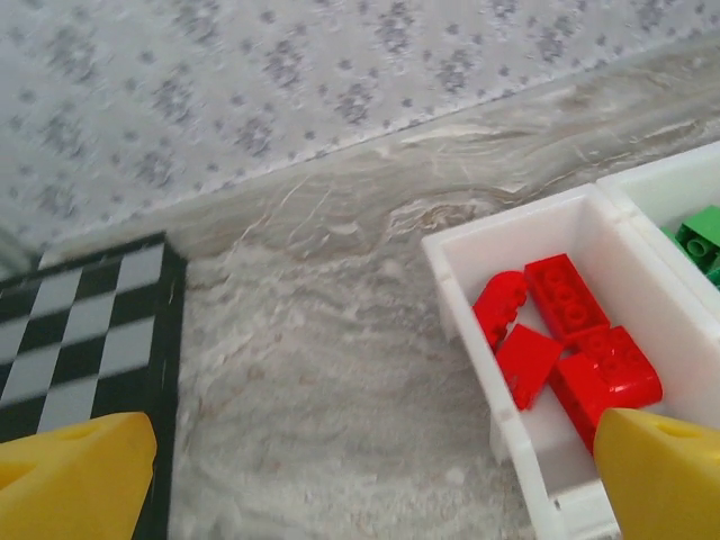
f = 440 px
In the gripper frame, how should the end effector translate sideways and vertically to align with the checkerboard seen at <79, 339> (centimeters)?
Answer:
The gripper should go 23.3 centimeters left and 12.8 centimeters down.
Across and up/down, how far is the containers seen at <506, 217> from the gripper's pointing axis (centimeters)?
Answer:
In gripper coordinates, pointing the fingers straight at the containers seen at <506, 217> calls for a shift of 8.8 centimeters right and 2.0 centimeters down.
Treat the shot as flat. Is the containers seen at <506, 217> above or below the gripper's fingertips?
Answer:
In the shot, the containers seen at <506, 217> is above the gripper's fingertips.
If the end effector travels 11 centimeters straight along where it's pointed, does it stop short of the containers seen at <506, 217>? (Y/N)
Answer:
Y
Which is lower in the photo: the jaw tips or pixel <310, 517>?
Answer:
Pixel <310, 517> is lower in the photo.
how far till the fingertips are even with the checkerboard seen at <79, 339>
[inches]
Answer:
About 8.7 inches, forward only.
